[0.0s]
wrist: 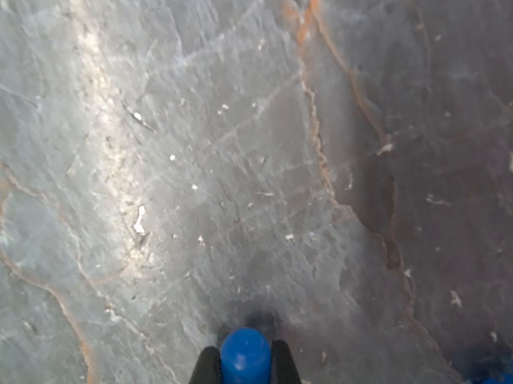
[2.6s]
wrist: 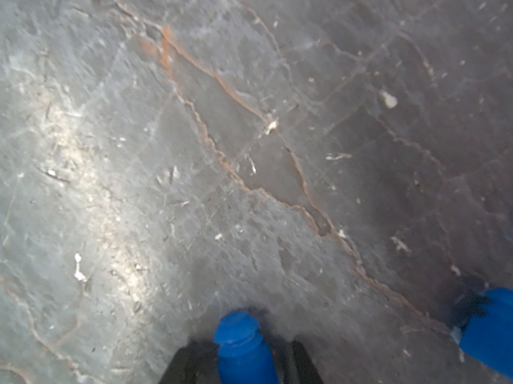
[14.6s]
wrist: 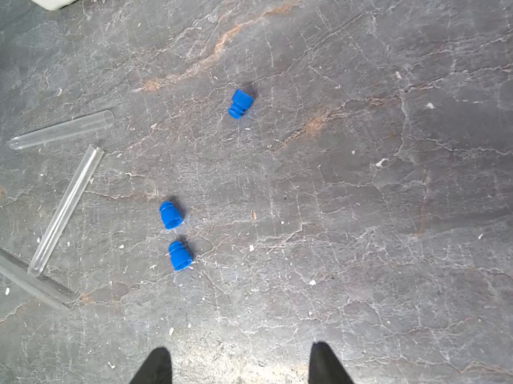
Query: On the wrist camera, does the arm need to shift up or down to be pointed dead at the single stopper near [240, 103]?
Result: up
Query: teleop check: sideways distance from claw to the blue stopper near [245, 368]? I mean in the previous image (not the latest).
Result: right: 2 millimeters
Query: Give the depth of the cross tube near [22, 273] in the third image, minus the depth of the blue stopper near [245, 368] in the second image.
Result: 256 millimeters
